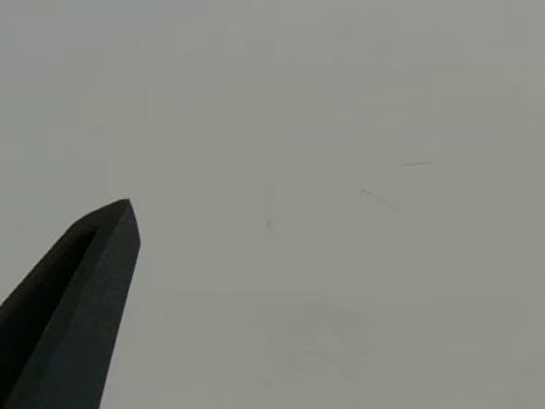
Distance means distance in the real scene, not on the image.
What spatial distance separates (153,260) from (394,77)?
18.7 cm

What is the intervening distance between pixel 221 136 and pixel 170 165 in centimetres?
3.3

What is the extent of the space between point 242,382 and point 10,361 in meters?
0.168

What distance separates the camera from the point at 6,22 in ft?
1.639

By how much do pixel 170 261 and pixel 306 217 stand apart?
0.201ft

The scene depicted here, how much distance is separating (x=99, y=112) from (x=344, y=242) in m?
0.165

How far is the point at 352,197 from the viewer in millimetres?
332

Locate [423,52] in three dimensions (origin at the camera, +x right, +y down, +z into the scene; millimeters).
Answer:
(92, -91, 443)

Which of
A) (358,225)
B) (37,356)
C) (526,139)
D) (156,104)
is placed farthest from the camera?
(156,104)

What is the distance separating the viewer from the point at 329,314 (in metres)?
0.276

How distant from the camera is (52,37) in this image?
1.577 ft

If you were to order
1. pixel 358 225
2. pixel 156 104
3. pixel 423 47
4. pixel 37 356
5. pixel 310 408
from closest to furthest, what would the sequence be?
pixel 37 356 < pixel 310 408 < pixel 358 225 < pixel 156 104 < pixel 423 47

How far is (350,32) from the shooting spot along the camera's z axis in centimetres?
46.7

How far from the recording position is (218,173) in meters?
0.353

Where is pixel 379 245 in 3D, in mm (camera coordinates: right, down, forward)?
(45, 17, 305)

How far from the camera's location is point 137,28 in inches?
19.09

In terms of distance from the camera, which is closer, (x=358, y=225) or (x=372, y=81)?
(x=358, y=225)

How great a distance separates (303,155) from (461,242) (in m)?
0.095

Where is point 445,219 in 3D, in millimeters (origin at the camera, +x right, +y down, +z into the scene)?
(76, 6, 316)

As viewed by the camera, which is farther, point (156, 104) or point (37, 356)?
point (156, 104)

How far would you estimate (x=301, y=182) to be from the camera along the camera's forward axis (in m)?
0.344

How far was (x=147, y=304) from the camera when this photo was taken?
0.287 metres

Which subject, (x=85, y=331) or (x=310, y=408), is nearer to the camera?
(x=85, y=331)
